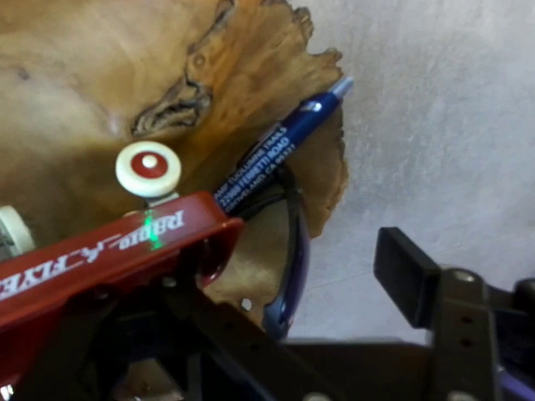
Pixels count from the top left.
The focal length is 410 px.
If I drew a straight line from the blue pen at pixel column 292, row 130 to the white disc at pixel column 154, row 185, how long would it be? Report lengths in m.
0.058
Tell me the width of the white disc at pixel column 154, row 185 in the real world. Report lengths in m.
0.021
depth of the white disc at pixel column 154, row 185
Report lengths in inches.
5.2
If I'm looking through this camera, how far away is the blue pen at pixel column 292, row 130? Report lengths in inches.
6.1
